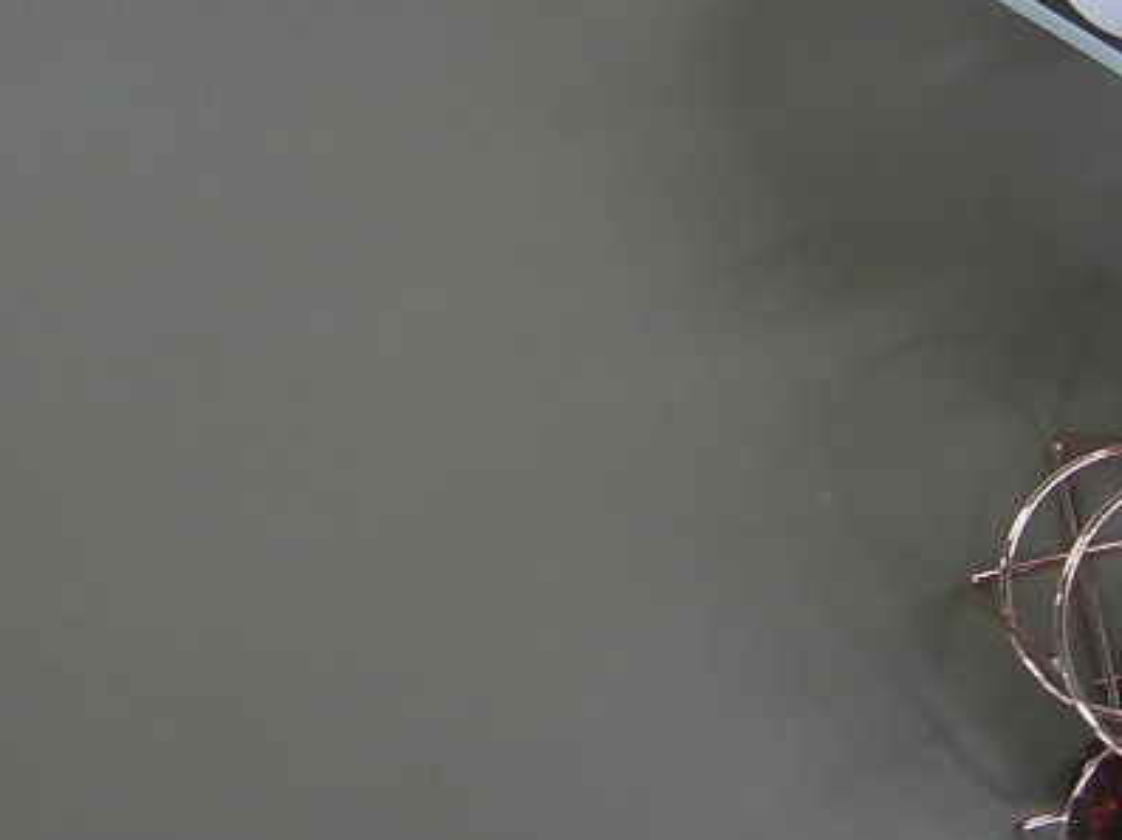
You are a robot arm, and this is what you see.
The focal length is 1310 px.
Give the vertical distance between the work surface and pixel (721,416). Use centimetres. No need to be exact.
It's 0 centimetres up.
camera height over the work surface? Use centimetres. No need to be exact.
The camera is at 46 centimetres.
